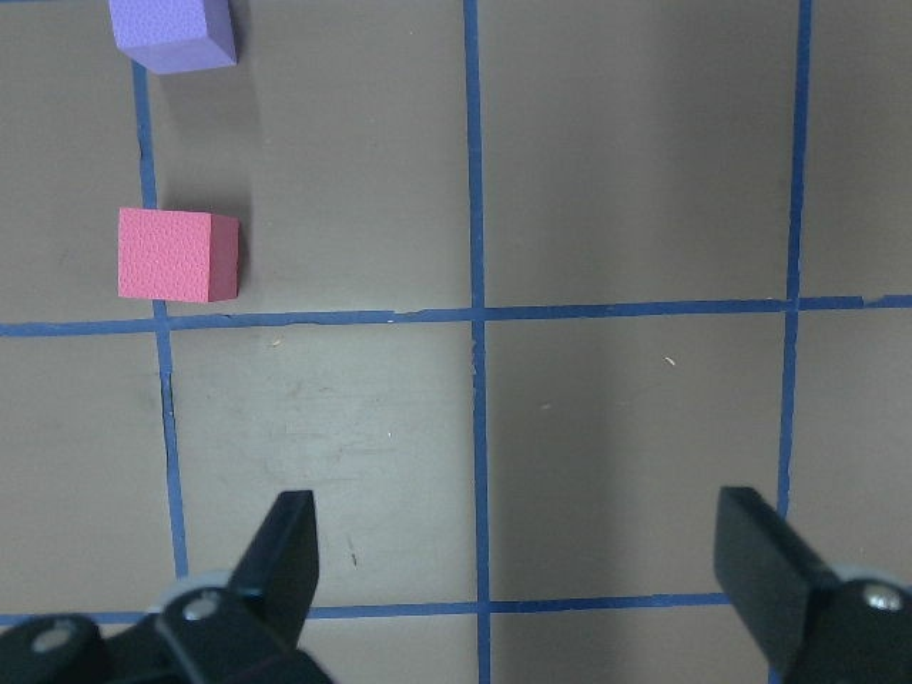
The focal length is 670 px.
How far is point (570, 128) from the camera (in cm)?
49.0
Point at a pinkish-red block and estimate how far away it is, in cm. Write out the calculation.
Pixel: (175, 255)
Edge pixels: (119, 254), (237, 257)
Size in pixels = sqrt((237 - 119)**2 + (257 - 254)**2) = 118 px
Physical size ~ 7.8 cm
Depth = focal length * physical size / size in pixels = 670 * 7.8 / 118 = 44.3 cm
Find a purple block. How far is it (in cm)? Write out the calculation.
Pixel: (173, 36)
Edge pixels: (116, 37), (232, 37)
Size in pixels = 232 - 116 = 116 px
Physical size ~ 7.7 cm
Depth = focal length * physical size / size in pixels = 670 * 7.7 / 116 = 44.5 cm
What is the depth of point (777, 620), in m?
0.115
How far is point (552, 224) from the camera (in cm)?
49.9
